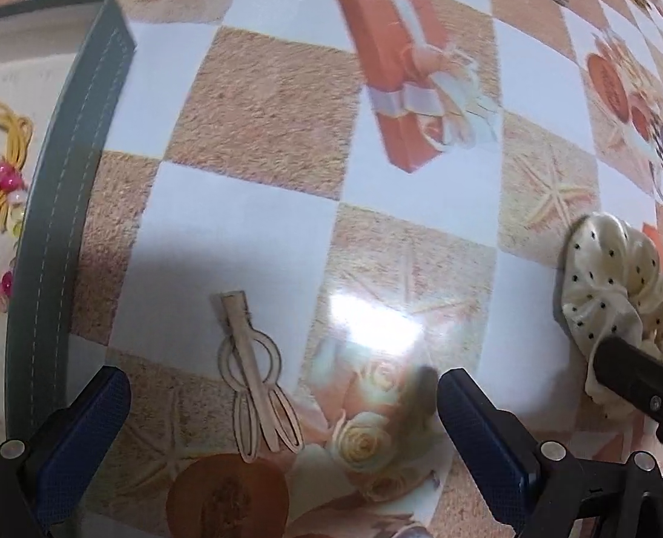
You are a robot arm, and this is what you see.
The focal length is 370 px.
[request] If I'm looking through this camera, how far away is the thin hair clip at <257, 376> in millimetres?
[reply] The camera is 115 millimeters from the thin hair clip at <257, 376>.
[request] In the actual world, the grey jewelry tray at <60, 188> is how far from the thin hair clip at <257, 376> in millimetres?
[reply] Close to 86 millimeters.
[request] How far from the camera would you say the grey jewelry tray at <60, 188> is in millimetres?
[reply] The depth is 88 millimeters.
